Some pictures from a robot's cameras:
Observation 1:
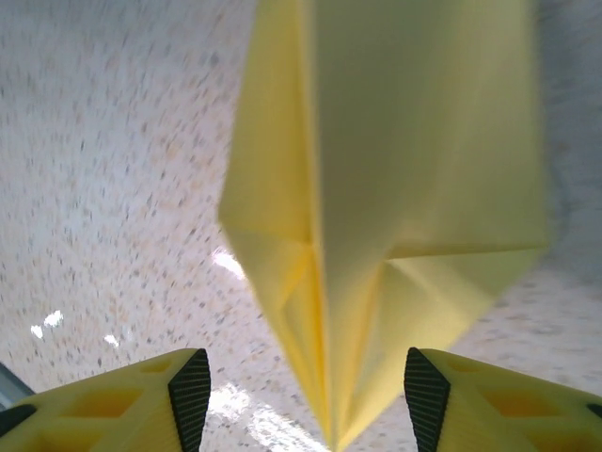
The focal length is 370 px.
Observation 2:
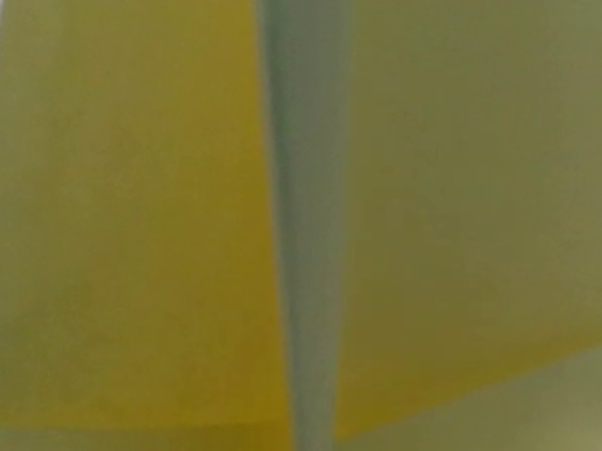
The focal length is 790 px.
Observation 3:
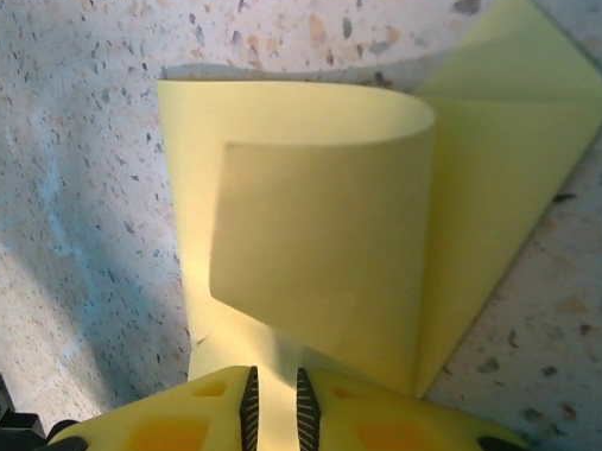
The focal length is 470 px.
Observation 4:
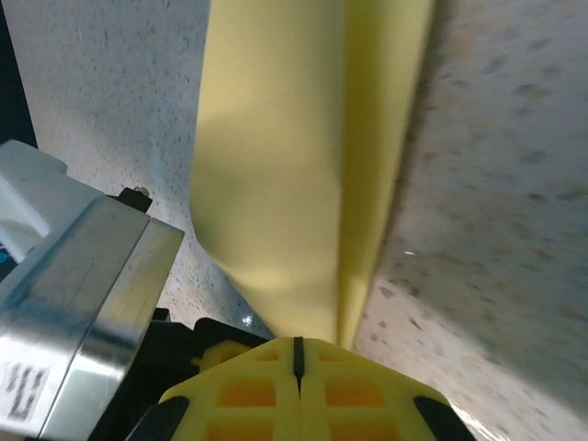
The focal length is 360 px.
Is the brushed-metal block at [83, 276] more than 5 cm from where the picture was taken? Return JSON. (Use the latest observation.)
{"estimate": true}
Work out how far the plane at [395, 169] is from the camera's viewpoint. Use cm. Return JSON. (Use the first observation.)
{"estimate_cm": 13.0}
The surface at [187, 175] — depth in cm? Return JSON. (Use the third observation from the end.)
{"estimate_cm": 9.4}
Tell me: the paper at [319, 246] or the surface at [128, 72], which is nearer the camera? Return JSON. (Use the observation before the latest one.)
{"estimate": "paper at [319, 246]"}
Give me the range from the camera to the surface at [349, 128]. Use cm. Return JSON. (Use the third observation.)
{"estimate_cm": 6.7}
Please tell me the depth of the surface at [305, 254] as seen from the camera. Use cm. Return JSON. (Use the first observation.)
{"estimate_cm": 13.9}
